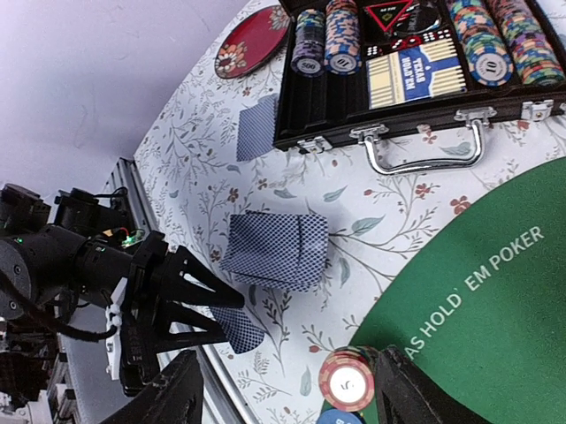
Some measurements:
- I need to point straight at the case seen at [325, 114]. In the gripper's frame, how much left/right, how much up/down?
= right by 3.9 centimetres, up by 5.1 centimetres
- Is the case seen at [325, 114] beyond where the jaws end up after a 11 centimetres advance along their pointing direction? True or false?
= true
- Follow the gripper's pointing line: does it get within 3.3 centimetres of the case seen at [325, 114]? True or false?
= false
